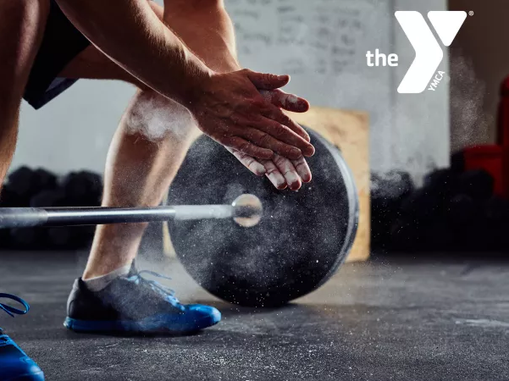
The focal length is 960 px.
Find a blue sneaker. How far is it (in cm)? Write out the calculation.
Pixel: (135, 309)
Opposite edges: (69, 304), (219, 314)
Size in the image = sqrt((219 - 69)**2 + (314 - 304)**2) = 150 px
Real size ~ 33.1 cm
Distance from the camera = focal length * real size / size in the image = 960 * 33.1 / 150 = 211.8 cm
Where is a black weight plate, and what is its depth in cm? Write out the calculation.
Pixel: (280, 231)
Opposite edges: (170, 228), (355, 226)
Size in the image = sqrt((355 - 170)**2 + (228 - 226)**2) = 185 px
Real size ~ 44.8 cm
Distance from the camera = focal length * real size / size in the image = 960 * 44.8 / 185 = 232.5 cm
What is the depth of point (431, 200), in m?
4.661
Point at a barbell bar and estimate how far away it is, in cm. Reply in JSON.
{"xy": [110, 214], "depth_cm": 183.1}
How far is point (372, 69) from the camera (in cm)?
533.4
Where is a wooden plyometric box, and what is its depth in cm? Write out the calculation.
Pixel: (354, 157)
Opposite edges: (174, 256), (367, 117)
Size in the image = sqrt((367 - 174)**2 + (256 - 117)**2) = 238 px
Real size ~ 99.6 cm
Distance from the camera = focal length * real size / size in the image = 960 * 99.6 / 238 = 401.7 cm
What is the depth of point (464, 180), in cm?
488.7
